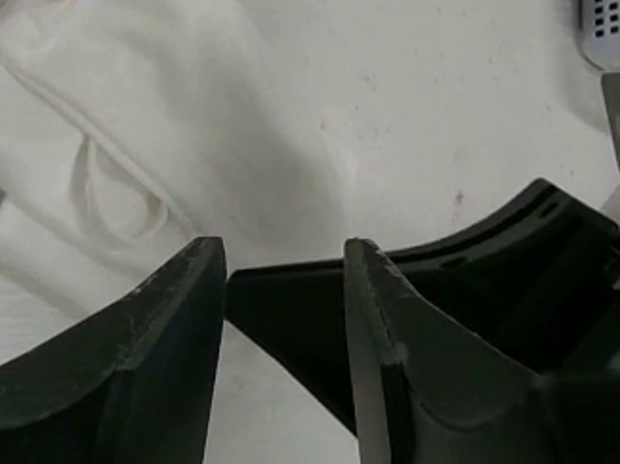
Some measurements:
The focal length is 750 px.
Is the fabric located at 130,113 sitting left or right of the fingertips?
Answer:
left
how far forward along the gripper's pointing direction is the fabric located at 130,113 relative to the finger tips
I need it in millimetres.
Answer:
97 millimeters
